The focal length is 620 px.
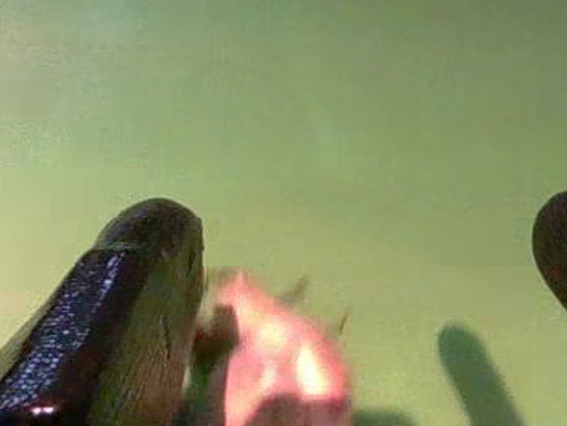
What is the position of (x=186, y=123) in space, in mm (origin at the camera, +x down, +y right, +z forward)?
(-28, -30, 196)

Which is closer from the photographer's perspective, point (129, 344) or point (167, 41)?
point (129, 344)

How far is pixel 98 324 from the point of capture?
0.221 feet

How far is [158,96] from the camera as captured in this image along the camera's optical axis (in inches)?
7.99

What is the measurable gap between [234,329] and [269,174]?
6.6 centimetres

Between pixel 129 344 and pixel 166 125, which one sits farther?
pixel 166 125

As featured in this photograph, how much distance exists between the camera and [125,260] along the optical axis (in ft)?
0.254

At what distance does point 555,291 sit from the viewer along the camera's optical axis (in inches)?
3.92

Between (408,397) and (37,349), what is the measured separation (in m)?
0.105

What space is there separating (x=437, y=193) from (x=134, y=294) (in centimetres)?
14.0

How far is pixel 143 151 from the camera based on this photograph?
7.34 inches

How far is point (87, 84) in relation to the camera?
0.662ft

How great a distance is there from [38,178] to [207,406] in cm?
8.5

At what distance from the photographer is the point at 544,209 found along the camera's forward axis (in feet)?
0.325

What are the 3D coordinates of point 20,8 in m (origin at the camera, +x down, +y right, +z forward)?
(-0.072, -0.092, 0.222)

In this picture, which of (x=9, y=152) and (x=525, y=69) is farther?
(x=525, y=69)

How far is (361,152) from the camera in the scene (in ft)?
0.660

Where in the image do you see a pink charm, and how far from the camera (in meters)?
(274, 382), 0.125 meters
